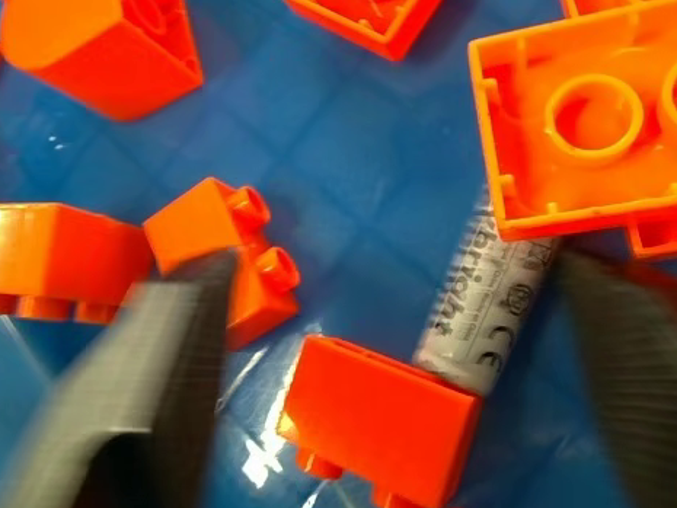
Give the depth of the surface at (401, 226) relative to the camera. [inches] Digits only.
5.2

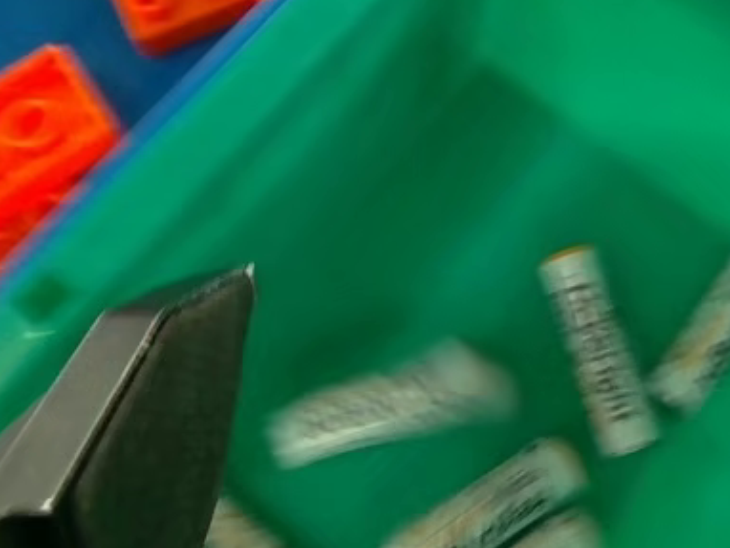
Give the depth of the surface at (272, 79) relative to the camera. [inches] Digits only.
4.9

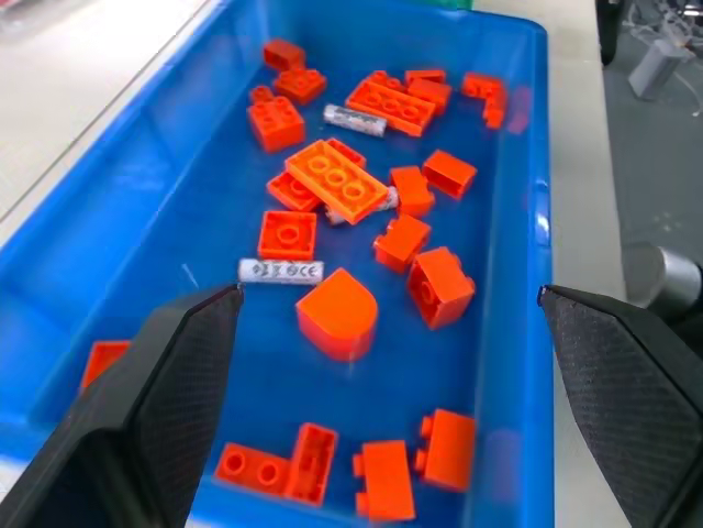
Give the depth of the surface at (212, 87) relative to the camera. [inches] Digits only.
11.4

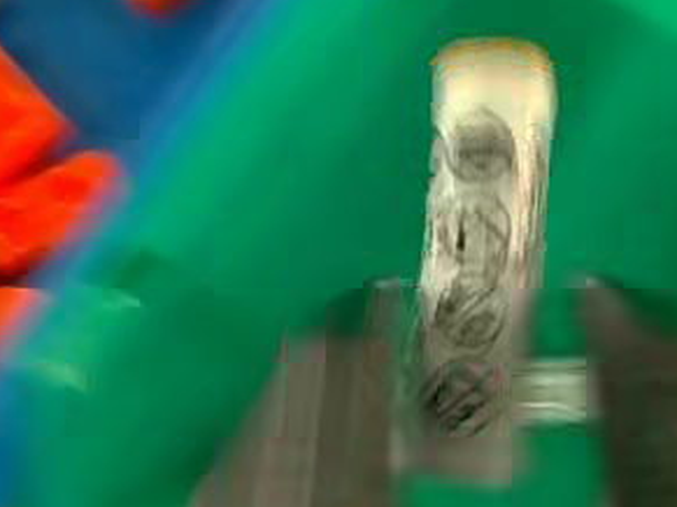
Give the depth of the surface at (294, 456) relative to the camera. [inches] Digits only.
2.6

